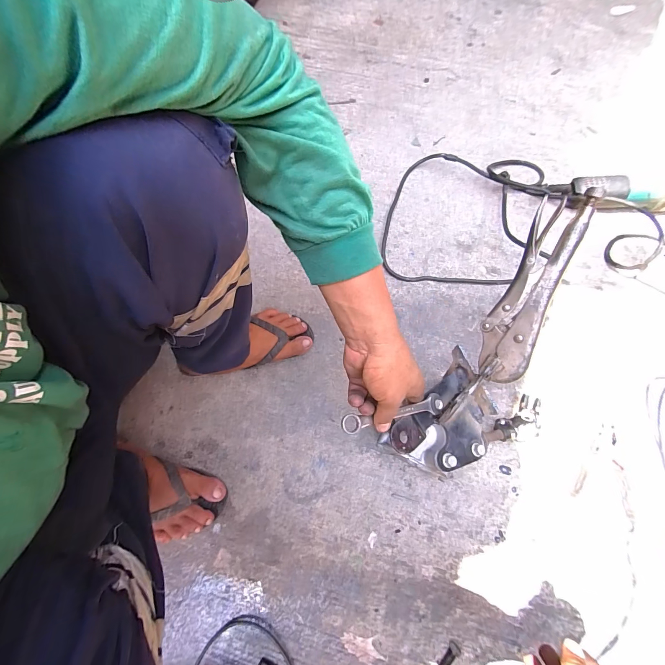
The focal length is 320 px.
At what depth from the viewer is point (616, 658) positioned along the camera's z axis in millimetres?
445

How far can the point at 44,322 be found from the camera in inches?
9.16

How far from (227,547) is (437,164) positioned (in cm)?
89.4

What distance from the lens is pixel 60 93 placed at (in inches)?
5.45

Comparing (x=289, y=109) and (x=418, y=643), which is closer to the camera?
(x=289, y=109)

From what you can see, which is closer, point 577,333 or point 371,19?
point 577,333

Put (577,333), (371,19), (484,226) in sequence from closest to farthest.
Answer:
(577,333)
(484,226)
(371,19)

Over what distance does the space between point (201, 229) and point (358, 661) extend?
0.594 metres

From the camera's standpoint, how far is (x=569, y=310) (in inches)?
24.67

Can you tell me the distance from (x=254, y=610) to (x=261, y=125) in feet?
2.006

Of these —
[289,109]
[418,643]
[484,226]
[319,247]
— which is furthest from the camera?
[484,226]

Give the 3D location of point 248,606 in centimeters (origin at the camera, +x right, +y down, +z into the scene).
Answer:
(-12.5, 40.6, 46.9)

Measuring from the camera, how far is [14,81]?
0.127 metres

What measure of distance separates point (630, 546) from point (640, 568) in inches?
1.22

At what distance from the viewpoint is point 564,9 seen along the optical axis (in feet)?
3.375

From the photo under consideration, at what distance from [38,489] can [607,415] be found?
74.8 cm

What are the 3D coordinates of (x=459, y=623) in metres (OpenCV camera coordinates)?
(0.184, 0.422, 0.458)

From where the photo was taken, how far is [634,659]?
1.463 feet

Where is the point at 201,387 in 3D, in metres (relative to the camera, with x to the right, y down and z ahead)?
(-0.243, 0.101, 0.587)

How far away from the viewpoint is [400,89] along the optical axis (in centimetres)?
87.8

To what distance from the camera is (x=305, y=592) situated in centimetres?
47.4

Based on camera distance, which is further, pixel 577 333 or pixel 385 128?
pixel 385 128

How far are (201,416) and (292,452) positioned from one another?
0.178m
